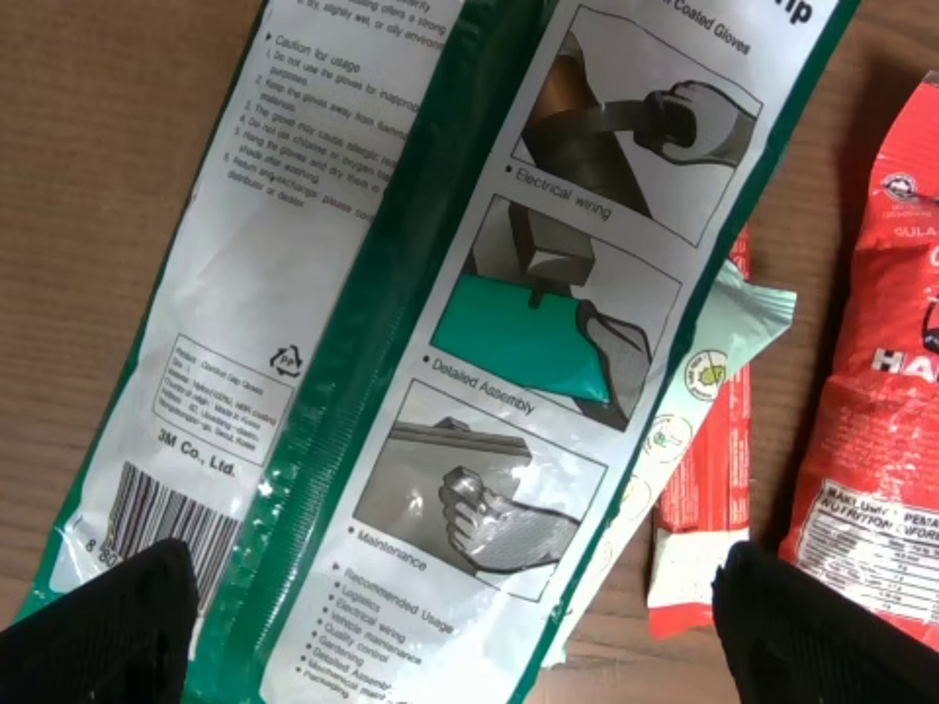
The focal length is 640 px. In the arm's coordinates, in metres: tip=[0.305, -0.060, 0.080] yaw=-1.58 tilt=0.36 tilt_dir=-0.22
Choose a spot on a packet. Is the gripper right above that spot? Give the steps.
Packet: pixel (930, 530)
Where the gripper would land: (427, 468)
Offset right in the image ~ 0.133 m
Offset up in the image ~ -0.018 m
Image right, in the arm's axes = (cos(yaw), sin(yaw)) = (cos(-1.58), sin(-1.58)) = (-0.009, -1.000)
Image up, in the arm's axes = (-sin(yaw), cos(yaw)) = (1.000, -0.009)
Move = offset right * image right + offset up * image up = 0.133 * (-0.009, -1.000) + (-0.018) * (1.000, -0.009) = (-0.019, -0.133) m
Goal = tip + move = (0.305, -0.060) + (-0.019, -0.133) = (0.286, -0.193) m
Distance to move = sqrt((-0.019)**2 + (-0.133)**2) = 0.134 m
Lined up (within 0.02 m)? 0.134 >= 0.02, so no
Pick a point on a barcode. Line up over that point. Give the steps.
Barcode: pixel (157, 515)
Where the gripper would land: (427, 468)
Offset right in the image ~ -0.070 m
Offset up in the image ~ -0.016 m
Image right, in the arm's axes = (cos(yaw), sin(yaw)) = (cos(-1.58), sin(-1.58)) = (-0.009, -1.000)
Image up, in the arm's axes = (-sin(yaw), cos(yaw)) = (1.000, -0.009)
Move = offset right * image right + offset up * image up = -0.070 * (-0.009, -1.000) + (-0.016) * (1.000, -0.009) = (-0.015, 0.070) m
Goal = tip + move = (0.305, -0.060) + (-0.015, 0.070) = (0.290, 0.010) m
Distance to move = sqrt((-0.015)**2 + 0.070**2) = 0.072 m
Lined up before moving (within 0.02 m)? 0.072 >= 0.02, so no
